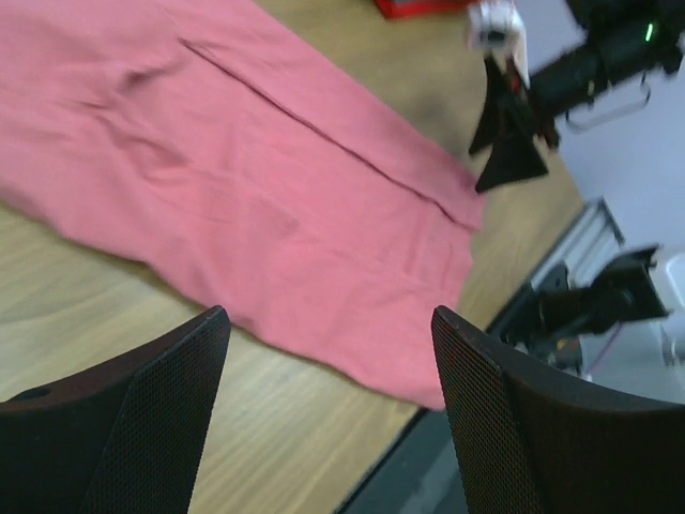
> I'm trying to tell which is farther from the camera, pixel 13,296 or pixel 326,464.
pixel 326,464
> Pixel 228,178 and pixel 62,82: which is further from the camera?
pixel 228,178
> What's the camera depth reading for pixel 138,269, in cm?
29.4 cm
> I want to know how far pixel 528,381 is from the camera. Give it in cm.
8.1 cm
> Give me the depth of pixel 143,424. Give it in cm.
8.9 cm
